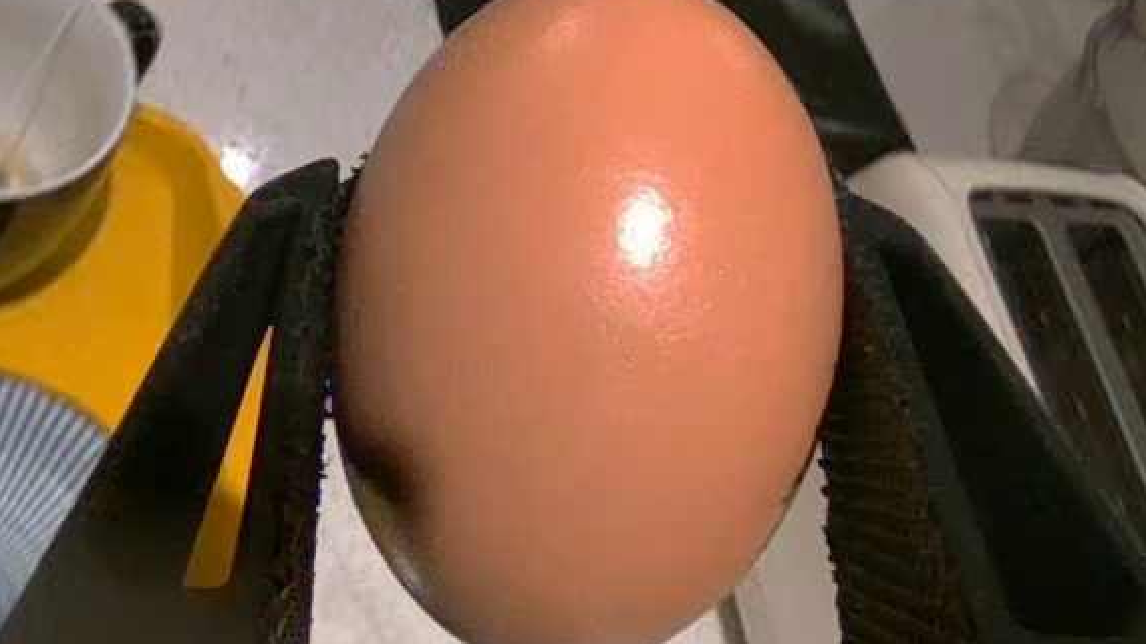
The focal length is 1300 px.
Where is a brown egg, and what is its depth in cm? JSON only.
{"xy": [593, 222], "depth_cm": 10.0}
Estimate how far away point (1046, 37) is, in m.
0.741
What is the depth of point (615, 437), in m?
0.100
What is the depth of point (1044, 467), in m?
0.091
